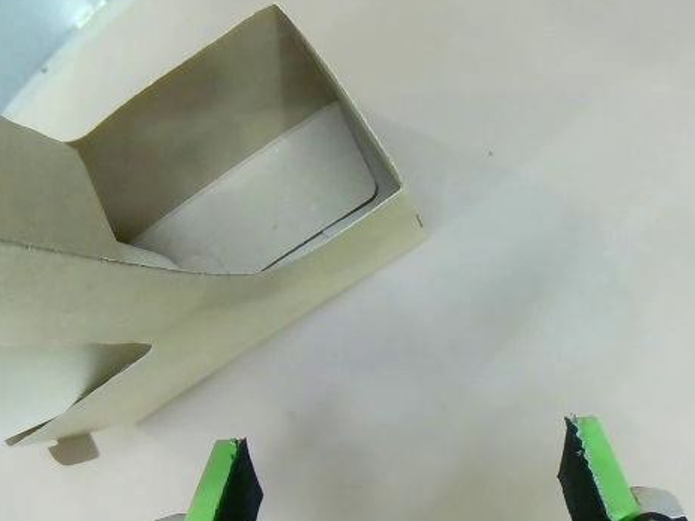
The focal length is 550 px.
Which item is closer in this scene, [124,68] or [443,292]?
[443,292]

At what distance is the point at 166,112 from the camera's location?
21.2cm

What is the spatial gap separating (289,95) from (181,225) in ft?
0.282

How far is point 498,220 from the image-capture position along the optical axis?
23.6cm

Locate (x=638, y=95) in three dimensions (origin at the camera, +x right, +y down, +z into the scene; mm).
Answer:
(138, -82, 230)

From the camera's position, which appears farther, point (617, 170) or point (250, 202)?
point (250, 202)

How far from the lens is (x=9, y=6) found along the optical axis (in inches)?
52.68

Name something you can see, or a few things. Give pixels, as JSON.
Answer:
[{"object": "carrier", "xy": [175, 270]}]

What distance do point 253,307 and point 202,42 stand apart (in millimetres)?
171

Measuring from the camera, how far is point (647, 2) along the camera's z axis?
0.235 metres

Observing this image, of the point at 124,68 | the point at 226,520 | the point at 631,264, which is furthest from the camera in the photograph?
the point at 124,68

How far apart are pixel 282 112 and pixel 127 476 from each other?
202mm

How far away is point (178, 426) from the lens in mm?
256

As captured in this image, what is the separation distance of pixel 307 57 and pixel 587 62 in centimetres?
13.5

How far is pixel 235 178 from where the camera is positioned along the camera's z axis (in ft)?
0.877

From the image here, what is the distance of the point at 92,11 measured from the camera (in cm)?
146.8

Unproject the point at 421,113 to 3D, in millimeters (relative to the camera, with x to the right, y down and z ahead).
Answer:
(34, -70, 252)

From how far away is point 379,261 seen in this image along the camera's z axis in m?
0.234
